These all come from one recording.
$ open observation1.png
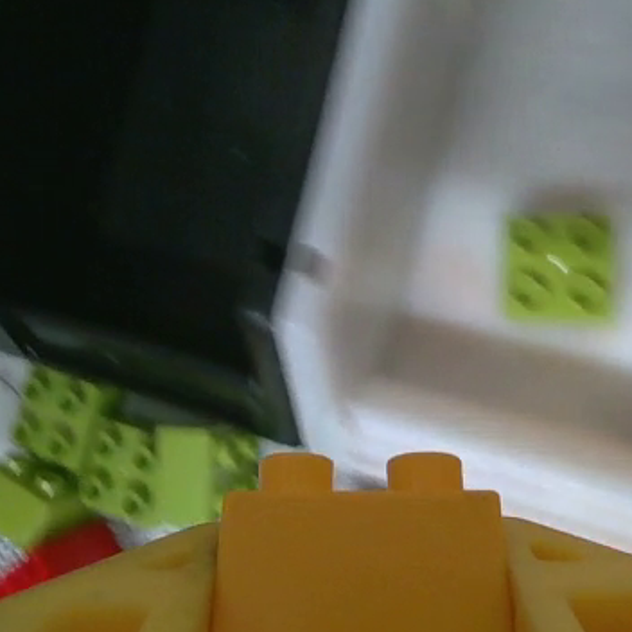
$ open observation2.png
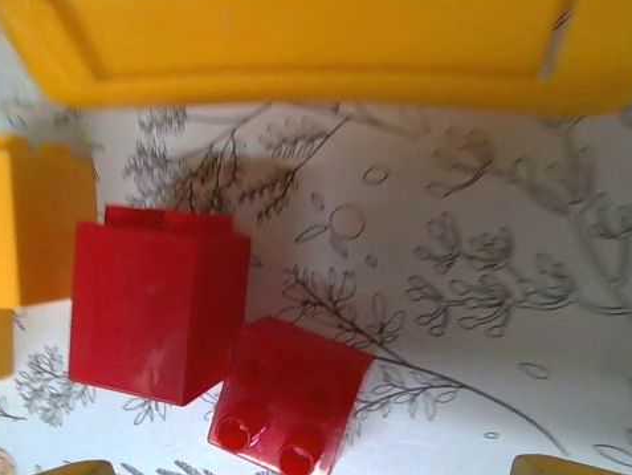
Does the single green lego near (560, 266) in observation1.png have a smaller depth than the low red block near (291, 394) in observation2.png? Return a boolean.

false

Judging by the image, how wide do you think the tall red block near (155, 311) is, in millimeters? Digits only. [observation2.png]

42

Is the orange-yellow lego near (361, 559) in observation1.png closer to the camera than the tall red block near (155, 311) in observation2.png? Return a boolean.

true

